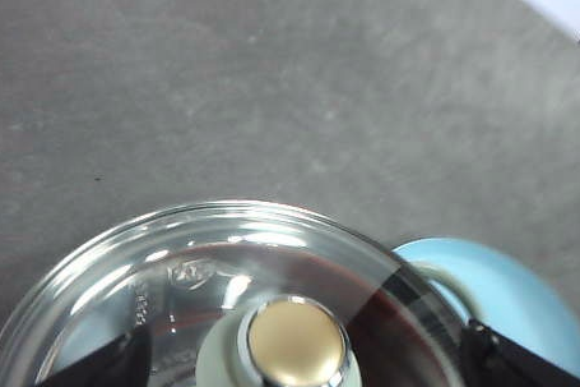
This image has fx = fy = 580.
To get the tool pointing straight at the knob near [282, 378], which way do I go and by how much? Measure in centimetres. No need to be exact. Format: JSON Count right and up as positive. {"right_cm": -1, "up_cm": -6}
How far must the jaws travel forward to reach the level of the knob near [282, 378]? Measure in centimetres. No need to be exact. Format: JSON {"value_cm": 7}
